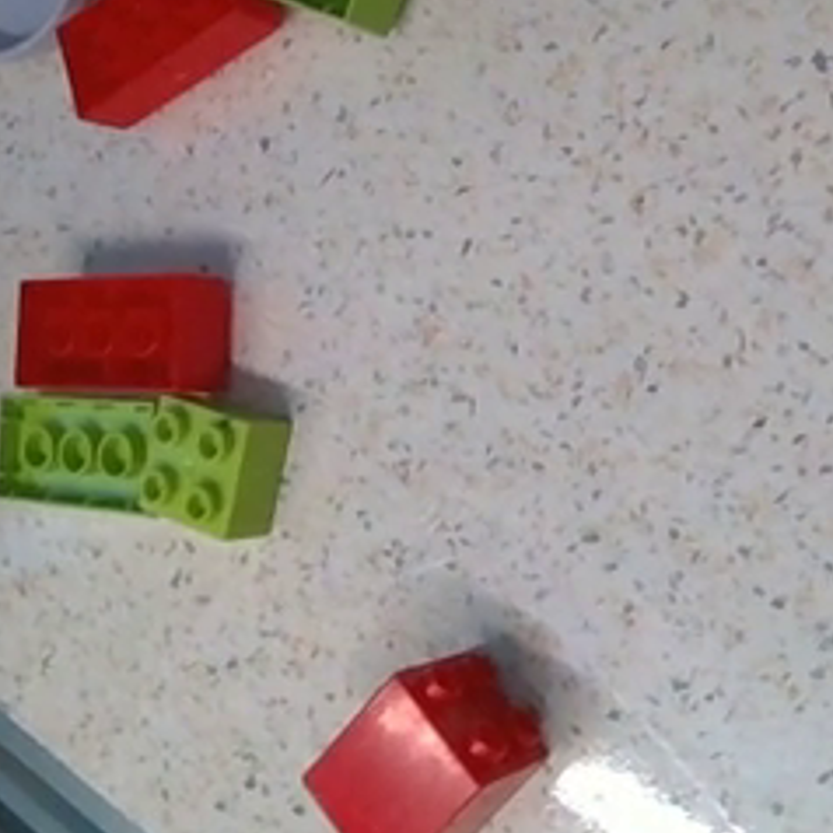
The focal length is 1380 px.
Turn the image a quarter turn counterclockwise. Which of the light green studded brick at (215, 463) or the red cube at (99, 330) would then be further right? the light green studded brick
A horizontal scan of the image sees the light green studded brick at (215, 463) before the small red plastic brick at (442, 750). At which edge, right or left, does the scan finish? right
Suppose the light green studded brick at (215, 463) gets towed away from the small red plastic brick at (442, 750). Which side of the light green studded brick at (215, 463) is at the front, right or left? left
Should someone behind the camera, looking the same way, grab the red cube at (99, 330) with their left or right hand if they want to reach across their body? right
